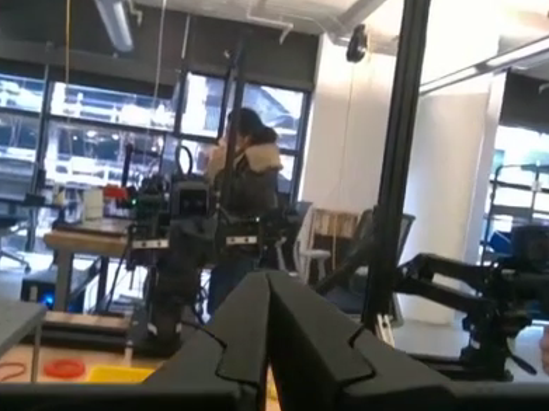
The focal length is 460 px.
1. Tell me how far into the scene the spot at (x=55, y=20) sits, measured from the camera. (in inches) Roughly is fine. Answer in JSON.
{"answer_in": 162}
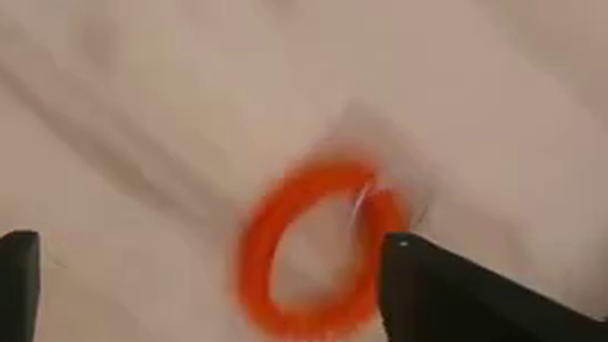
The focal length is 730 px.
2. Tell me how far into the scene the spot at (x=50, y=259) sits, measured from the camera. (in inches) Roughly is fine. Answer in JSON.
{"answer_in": 8}
